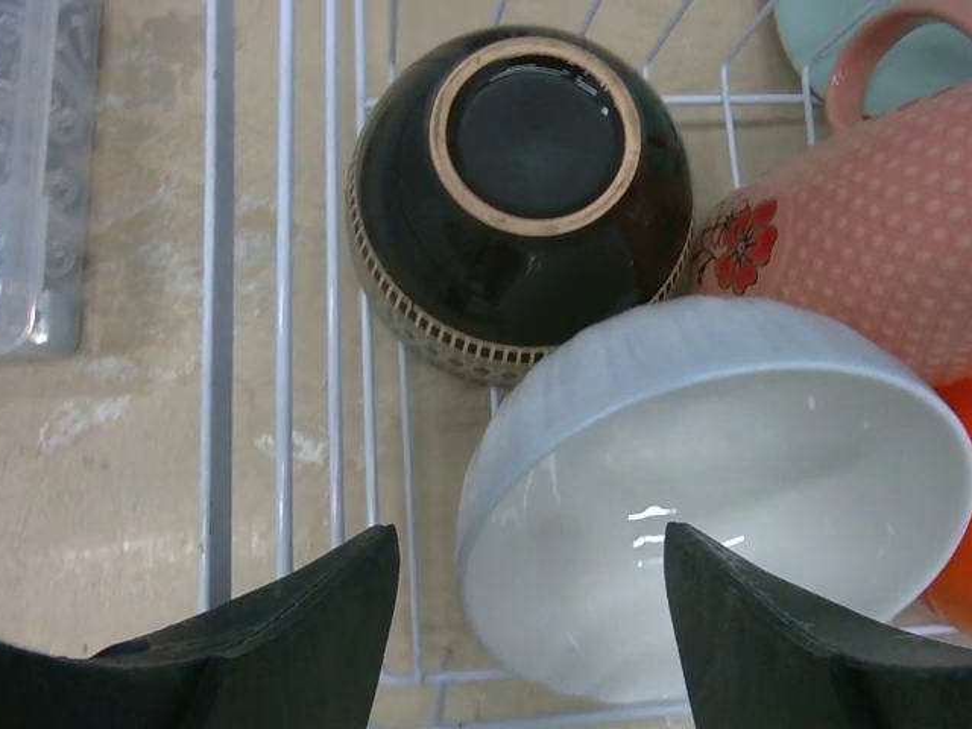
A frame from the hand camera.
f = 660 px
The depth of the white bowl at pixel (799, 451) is 0.155 m.
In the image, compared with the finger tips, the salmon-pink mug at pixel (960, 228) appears higher.
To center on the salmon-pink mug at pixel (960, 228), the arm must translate right.
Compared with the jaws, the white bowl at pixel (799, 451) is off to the right.
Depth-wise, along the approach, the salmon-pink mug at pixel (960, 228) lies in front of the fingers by 0.034 m.
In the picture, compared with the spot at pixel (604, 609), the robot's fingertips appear higher.
